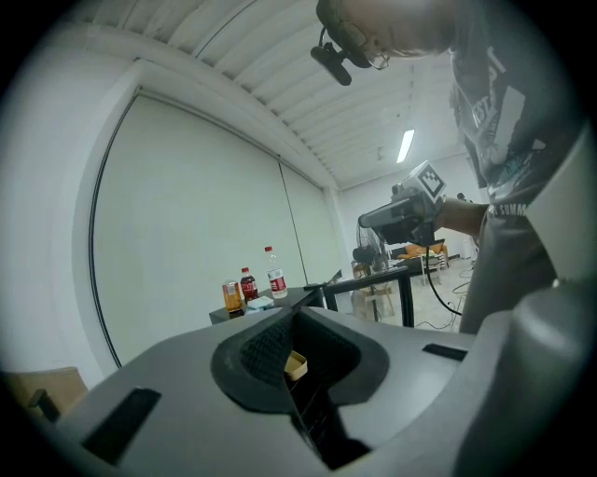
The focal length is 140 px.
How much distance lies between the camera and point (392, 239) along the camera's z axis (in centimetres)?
26.1

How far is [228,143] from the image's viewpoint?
1091 mm

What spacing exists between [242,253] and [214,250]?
217 millimetres

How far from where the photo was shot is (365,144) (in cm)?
223.9

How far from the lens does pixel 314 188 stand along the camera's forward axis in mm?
2800

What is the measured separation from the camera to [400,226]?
24.2 centimetres

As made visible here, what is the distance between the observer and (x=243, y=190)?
1149 millimetres

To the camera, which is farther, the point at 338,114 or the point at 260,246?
the point at 338,114

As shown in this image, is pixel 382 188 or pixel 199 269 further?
pixel 382 188

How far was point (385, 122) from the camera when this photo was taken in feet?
5.444

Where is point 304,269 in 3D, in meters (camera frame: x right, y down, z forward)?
(0.077, 0.380, 1.666)

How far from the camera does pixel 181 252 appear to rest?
2.078ft

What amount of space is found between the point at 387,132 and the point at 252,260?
9.690 feet

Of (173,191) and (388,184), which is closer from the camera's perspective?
(173,191)

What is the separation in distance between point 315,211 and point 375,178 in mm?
2288

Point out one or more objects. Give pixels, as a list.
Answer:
- pale container [295, 366]

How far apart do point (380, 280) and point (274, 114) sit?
2.040 meters

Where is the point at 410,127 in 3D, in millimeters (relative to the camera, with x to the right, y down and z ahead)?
(2005, -1986, 1692)
